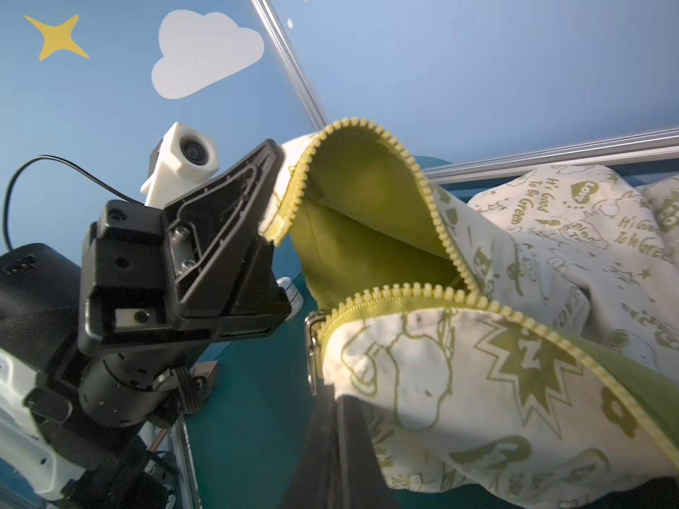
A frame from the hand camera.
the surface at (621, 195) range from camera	13.5 in
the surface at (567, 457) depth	4.0 in
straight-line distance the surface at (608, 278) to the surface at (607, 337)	2.6 in
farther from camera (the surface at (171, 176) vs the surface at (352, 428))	the surface at (171, 176)
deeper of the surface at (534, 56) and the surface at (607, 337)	the surface at (534, 56)
